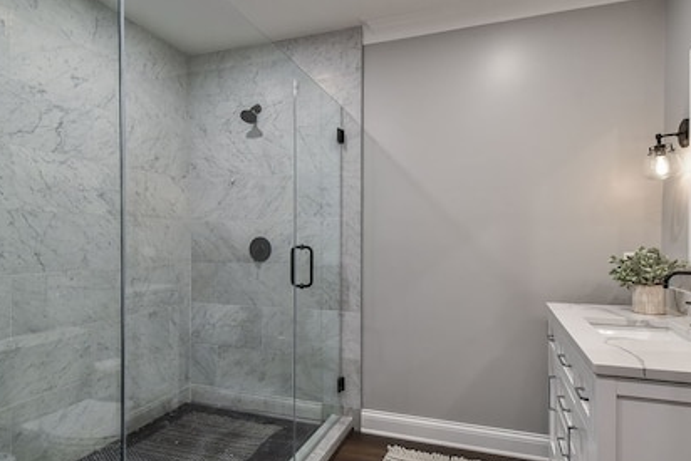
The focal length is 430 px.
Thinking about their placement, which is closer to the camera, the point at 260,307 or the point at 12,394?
the point at 12,394

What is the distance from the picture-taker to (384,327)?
110 inches

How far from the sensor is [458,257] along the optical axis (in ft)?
8.74

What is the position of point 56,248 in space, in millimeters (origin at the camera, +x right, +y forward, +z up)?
(-1387, 2000, -92)

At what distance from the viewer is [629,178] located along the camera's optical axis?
2.42 m

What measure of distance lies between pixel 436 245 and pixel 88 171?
1.96 m

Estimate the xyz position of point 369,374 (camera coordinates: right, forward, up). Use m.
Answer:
(0.15, 2.82, -0.96)

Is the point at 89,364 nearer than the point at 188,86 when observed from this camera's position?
Yes

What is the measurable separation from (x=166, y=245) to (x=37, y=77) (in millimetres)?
1030

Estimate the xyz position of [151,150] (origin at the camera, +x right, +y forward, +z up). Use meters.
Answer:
(-1.11, 2.44, 0.45)

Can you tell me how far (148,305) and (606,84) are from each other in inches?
110

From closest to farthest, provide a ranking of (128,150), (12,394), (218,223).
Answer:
(12,394) < (128,150) < (218,223)

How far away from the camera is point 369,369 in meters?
2.82

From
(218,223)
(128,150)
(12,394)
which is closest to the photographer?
(12,394)

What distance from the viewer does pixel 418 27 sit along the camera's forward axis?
2.76 m

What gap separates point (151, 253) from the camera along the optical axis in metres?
2.40

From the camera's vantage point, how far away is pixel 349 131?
290cm

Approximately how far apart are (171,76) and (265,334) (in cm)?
160

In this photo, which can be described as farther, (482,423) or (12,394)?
(482,423)

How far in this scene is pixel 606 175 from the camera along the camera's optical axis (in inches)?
96.2

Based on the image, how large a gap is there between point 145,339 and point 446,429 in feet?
6.11

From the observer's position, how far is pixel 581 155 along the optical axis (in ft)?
8.15

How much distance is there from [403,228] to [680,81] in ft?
5.03
